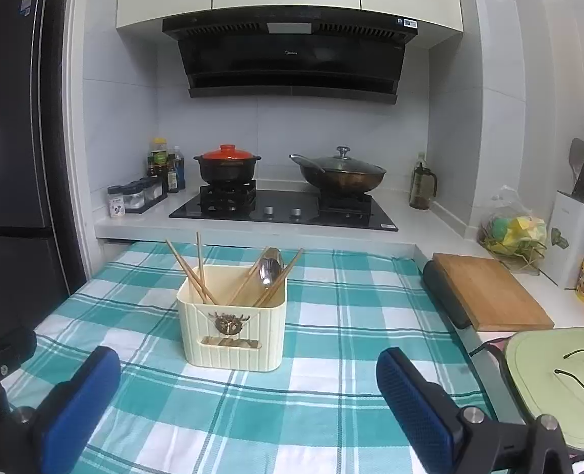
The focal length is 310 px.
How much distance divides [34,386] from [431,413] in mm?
543

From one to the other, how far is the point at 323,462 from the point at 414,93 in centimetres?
139.4

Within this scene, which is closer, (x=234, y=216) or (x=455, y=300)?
(x=455, y=300)

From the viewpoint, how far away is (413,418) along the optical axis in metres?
0.087

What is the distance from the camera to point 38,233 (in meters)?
0.845

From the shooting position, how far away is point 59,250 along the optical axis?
0.854 metres

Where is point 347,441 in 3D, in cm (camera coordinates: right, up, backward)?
(8.1, -26.1, -33.8)

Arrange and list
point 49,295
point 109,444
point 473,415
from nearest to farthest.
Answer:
point 473,415, point 109,444, point 49,295

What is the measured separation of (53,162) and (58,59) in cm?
33.8

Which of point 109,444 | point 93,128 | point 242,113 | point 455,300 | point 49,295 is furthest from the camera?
point 242,113

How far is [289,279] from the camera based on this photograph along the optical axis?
0.738m

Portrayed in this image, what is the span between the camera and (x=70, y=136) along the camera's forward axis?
72.2 centimetres

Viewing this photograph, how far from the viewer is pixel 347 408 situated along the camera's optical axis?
391 mm

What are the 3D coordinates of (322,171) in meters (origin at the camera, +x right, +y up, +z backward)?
(0.099, 0.205, -0.963)

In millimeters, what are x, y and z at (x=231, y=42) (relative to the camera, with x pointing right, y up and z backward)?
(-201, 744, -1003)

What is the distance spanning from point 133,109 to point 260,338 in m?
1.089

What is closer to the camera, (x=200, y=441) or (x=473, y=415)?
(x=473, y=415)

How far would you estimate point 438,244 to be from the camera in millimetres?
862

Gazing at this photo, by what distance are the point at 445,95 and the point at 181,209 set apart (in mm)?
1113

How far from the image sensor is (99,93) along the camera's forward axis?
2.713 ft

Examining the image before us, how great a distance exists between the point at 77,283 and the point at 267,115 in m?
1.031

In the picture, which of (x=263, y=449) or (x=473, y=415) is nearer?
(x=473, y=415)

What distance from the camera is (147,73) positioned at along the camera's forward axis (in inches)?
44.46
